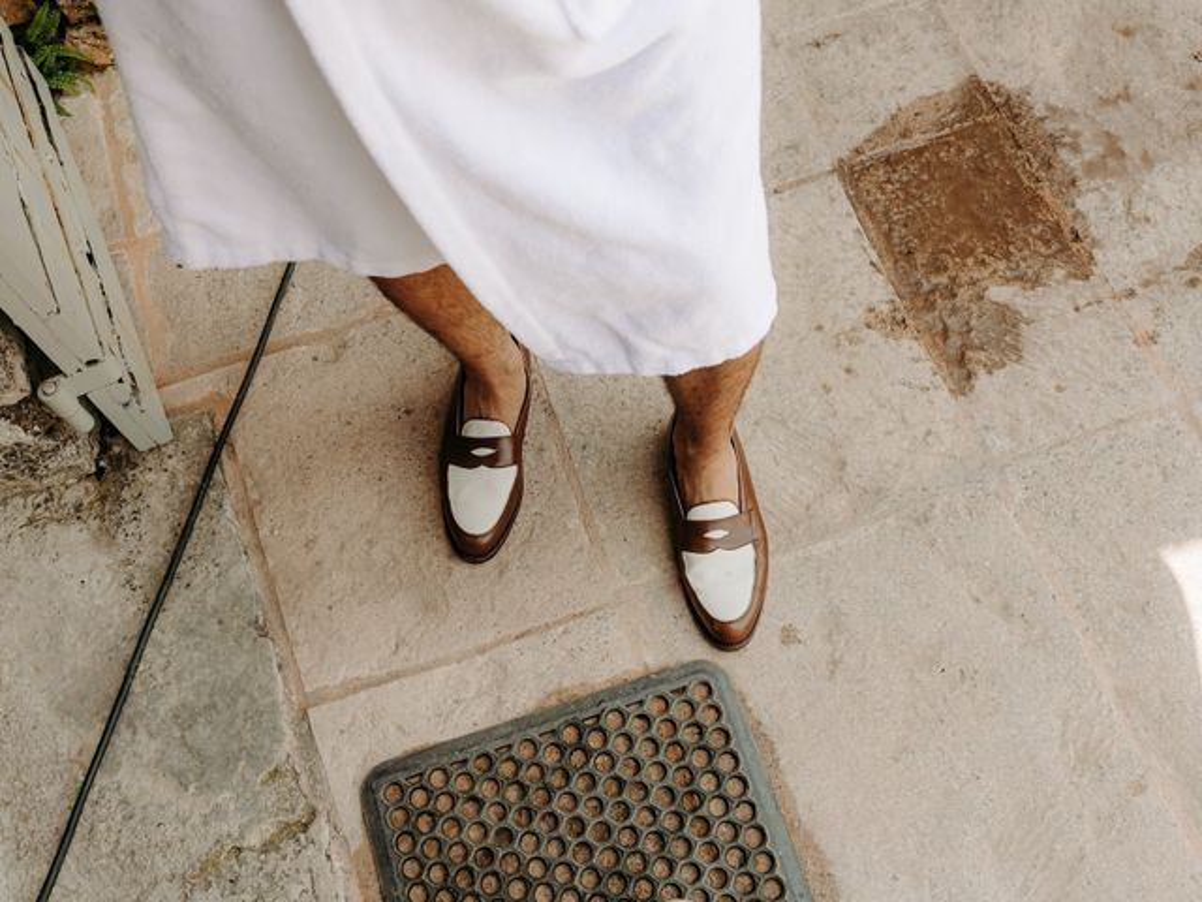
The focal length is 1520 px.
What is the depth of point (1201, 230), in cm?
189.6
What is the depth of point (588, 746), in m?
1.70
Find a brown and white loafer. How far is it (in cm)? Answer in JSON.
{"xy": [720, 557], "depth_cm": 172.2}
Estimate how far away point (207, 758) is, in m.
1.72
